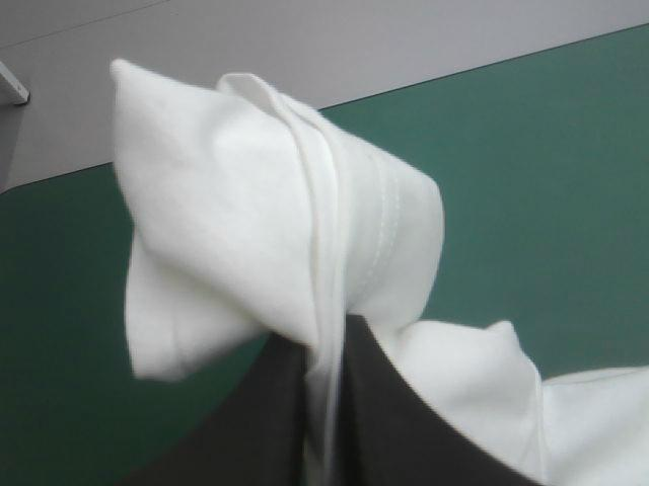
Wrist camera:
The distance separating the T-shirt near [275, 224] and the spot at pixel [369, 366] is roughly 1.6 inches.
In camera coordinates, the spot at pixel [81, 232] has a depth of 19.0 inches.
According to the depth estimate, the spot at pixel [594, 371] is 13.1 inches from the camera.
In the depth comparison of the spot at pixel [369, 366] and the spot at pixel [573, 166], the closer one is the spot at pixel [369, 366].
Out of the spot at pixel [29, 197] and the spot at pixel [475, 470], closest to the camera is the spot at pixel [475, 470].
